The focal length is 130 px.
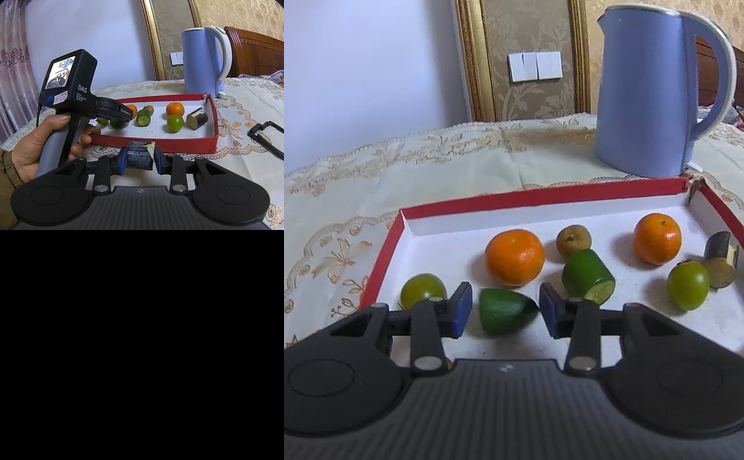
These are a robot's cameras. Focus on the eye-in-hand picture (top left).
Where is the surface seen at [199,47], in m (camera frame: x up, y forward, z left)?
(0.216, 0.336, -0.179)

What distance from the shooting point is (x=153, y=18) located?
736 millimetres

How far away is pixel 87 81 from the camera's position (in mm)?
154

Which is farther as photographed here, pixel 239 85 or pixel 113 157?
pixel 239 85

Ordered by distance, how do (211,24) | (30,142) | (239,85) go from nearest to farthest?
(30,142)
(239,85)
(211,24)

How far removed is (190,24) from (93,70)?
945mm

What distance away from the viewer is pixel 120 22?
0.844m

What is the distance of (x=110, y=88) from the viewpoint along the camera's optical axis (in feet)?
2.503

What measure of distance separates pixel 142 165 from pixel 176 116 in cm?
16.5

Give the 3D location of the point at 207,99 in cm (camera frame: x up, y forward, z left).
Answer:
(5.0, 32.5, -18.2)

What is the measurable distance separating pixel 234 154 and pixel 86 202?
22.3cm

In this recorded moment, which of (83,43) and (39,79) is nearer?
(83,43)

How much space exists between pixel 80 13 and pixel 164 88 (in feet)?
3.404

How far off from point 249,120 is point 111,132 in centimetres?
33.9

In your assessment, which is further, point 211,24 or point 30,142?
point 211,24

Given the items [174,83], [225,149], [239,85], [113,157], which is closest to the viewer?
[113,157]

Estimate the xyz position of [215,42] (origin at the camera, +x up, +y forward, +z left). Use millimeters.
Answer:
(231, 313, -229)

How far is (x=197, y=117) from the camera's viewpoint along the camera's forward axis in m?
0.244

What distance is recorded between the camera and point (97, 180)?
0.062 meters

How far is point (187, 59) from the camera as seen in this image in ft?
1.282

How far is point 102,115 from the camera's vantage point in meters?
0.214

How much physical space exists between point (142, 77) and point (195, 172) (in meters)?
1.032

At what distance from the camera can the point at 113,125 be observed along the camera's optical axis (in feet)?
1.046
